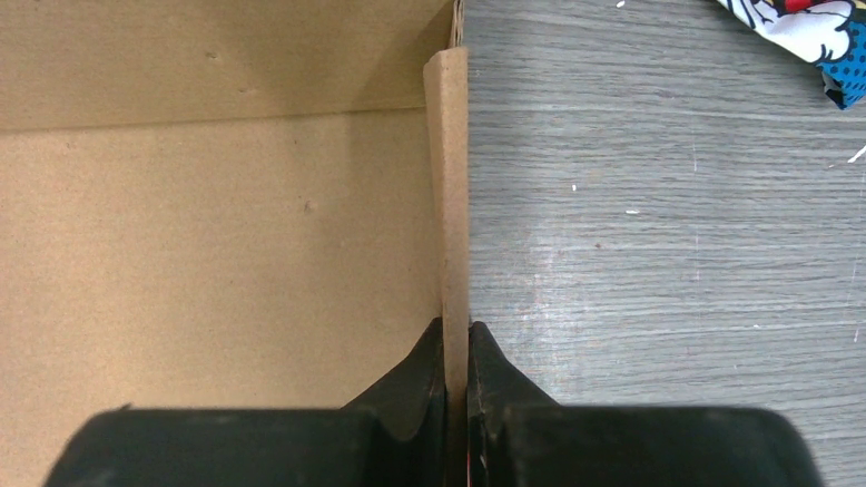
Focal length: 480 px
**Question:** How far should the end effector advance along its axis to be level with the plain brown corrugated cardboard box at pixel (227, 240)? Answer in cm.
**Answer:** 1.4 centimeters

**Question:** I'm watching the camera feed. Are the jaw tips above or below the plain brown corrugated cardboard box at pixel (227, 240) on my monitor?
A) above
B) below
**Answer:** B)

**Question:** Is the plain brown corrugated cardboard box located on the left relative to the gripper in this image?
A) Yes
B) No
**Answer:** A)

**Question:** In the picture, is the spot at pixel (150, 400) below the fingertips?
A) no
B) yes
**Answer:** B)

